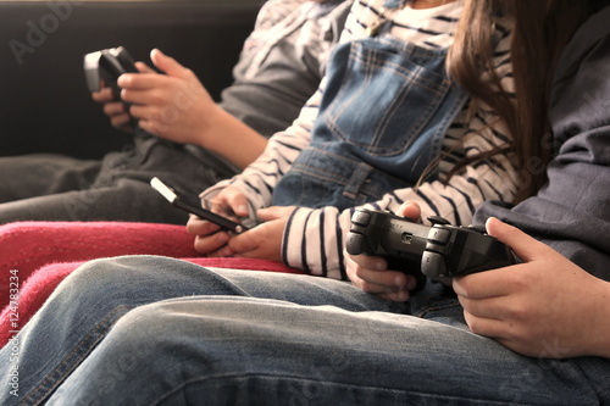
| the black game controller @ column 426, row 245 tip-to-tip length (inches) | 5.7 |
| the black game controller @ column 426, row 245 observed depth (inches) | 40.7 |
